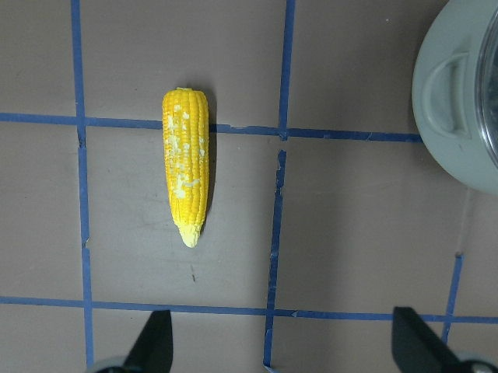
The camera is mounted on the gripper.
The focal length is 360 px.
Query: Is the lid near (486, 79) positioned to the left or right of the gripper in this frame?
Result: right
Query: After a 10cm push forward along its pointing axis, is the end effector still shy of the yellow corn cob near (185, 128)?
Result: yep
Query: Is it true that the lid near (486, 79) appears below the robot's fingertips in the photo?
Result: nope
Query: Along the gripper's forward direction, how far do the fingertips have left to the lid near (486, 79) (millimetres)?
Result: 151mm
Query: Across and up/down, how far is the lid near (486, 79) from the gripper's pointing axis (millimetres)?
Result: right by 179mm and up by 130mm
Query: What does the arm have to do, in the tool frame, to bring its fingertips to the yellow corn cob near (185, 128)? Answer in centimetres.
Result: left by 8.3cm, up by 9.4cm and forward by 23.0cm
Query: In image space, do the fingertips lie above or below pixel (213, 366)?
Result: above
